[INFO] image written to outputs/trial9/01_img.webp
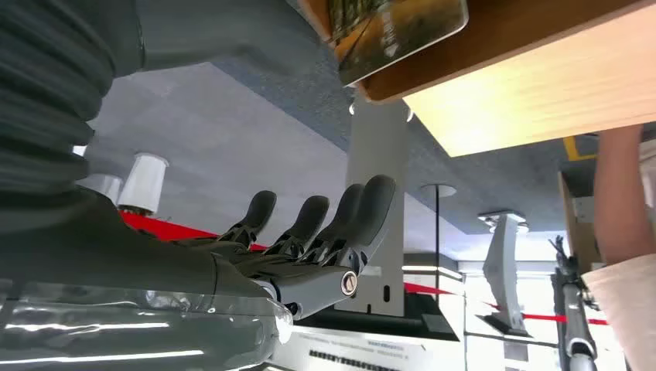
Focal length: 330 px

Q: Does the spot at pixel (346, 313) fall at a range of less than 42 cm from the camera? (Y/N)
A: N
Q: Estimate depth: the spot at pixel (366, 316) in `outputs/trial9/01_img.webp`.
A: About 68.0 cm
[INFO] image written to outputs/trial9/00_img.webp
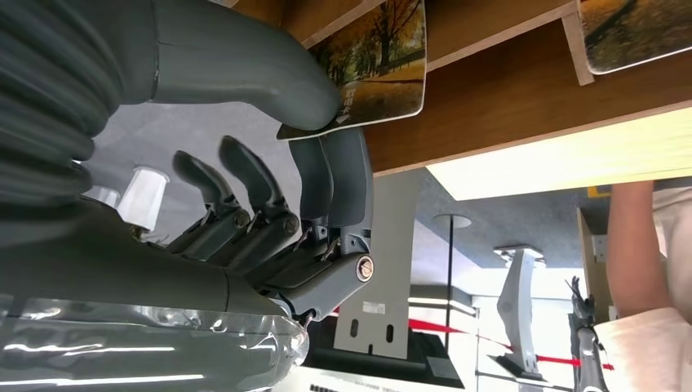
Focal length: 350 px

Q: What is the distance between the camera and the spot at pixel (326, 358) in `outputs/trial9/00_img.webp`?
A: About 67.8 cm
